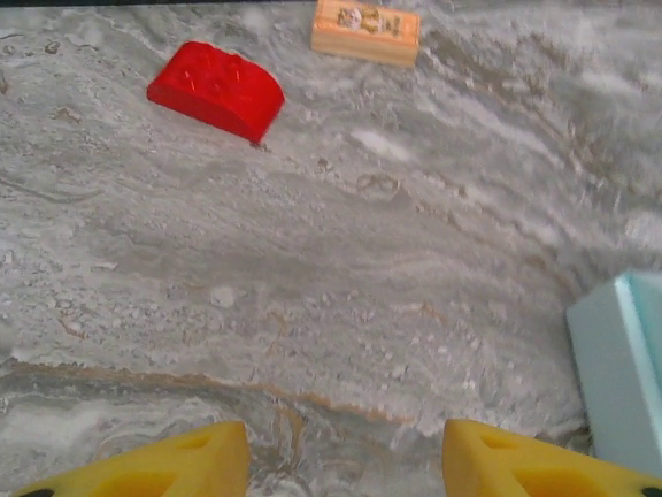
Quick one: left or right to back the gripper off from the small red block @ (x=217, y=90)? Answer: Right
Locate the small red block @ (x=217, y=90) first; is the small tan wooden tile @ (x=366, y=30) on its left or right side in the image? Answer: Right
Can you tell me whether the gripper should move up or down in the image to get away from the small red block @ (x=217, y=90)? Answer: Down
